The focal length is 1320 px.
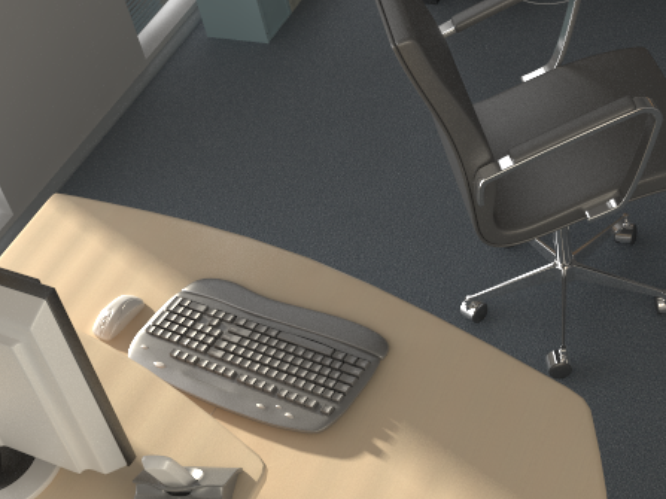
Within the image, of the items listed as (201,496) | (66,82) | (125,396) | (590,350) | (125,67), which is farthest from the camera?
(125,67)

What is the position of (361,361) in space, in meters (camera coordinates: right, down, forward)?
(0.05, 0.20, 2.34)

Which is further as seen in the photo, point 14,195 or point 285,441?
point 14,195

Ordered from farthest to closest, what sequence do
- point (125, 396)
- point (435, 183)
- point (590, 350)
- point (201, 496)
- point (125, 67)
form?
1. point (125, 67)
2. point (435, 183)
3. point (590, 350)
4. point (125, 396)
5. point (201, 496)

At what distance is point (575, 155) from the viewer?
117 inches

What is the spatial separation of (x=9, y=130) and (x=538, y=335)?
67.2 inches

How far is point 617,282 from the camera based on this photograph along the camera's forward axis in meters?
3.28

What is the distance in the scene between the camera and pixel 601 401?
3.13m

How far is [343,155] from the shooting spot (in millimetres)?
4002

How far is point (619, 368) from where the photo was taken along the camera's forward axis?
126 inches

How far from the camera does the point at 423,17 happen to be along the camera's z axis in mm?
2875

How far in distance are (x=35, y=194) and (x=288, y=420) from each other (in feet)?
6.76

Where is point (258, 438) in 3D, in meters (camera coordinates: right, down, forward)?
(-0.13, 0.33, 2.29)

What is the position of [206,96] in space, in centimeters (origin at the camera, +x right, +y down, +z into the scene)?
(-42, -51, 437)

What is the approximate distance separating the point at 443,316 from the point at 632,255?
52 centimetres

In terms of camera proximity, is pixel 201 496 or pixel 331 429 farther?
pixel 331 429

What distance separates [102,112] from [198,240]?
1754 mm

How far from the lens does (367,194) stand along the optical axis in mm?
3847

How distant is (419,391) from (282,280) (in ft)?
1.36

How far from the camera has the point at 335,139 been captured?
4.07 m

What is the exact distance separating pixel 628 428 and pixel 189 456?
1.33m

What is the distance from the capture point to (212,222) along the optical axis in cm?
389
